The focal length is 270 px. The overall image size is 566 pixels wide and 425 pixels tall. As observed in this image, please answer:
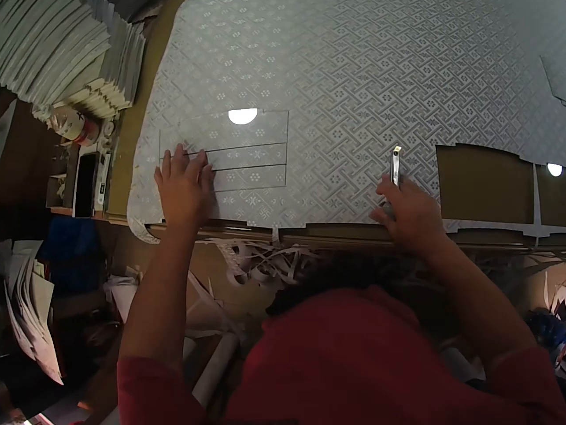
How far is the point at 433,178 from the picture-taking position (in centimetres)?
43.3

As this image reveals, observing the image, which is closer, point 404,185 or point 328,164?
point 404,185

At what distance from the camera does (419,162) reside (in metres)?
0.439

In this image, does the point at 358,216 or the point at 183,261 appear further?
the point at 358,216

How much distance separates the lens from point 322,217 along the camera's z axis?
0.459 metres

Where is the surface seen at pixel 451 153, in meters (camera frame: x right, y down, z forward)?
(0.318, -0.114, 0.433)

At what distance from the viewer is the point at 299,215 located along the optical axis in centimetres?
46.5

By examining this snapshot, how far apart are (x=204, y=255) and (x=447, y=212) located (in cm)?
128.2

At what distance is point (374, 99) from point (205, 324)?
1.404 meters

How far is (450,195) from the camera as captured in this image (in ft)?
1.395

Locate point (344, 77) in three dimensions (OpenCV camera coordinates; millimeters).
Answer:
(115, -264, 472)

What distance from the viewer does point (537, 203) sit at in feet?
1.281

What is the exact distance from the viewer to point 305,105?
478 mm

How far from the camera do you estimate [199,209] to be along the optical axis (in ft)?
1.444

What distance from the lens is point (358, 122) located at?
18.13 inches

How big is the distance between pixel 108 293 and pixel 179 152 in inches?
57.66

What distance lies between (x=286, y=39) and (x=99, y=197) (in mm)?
556

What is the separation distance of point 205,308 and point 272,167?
1.177 meters

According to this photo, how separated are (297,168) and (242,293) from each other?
102.0cm

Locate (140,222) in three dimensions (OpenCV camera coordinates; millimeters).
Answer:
(-297, 21, 507)
